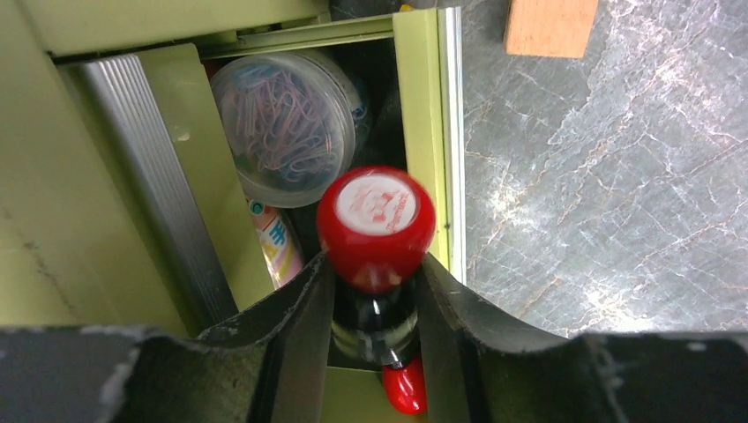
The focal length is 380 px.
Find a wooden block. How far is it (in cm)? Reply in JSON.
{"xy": [549, 25], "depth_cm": 14.3}
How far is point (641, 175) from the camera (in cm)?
19.0
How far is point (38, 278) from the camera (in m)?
0.06
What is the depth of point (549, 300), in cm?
24.0
